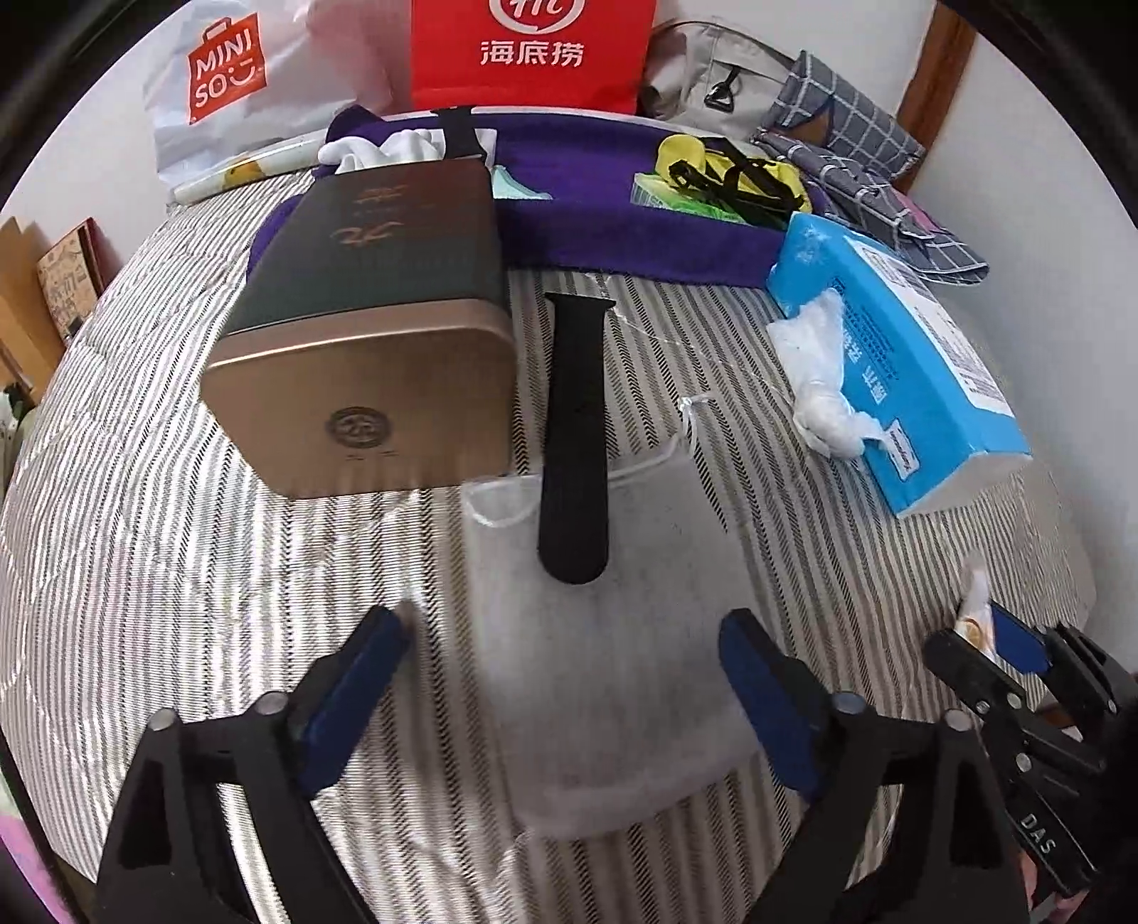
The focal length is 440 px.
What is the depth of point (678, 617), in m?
0.126
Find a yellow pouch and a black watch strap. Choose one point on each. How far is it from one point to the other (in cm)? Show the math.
Yellow pouch: at (720, 165), depth ≈ 20.7 cm
Black watch strap: at (576, 426), depth ≈ 15.3 cm
Difference across the image ≈ 20.9 cm
Depth difference = 20.7 − 15.3 = 5.4 cm
Total distance = √(difference across the image² + depth difference²) = √(20.9² + 5.4²) = 21.6 cm
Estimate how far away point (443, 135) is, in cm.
21.2
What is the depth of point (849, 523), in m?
0.150
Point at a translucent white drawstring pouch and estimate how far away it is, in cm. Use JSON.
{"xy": [611, 682], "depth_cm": 11.5}
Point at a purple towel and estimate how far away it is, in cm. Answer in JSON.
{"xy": [626, 235], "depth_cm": 18.2}
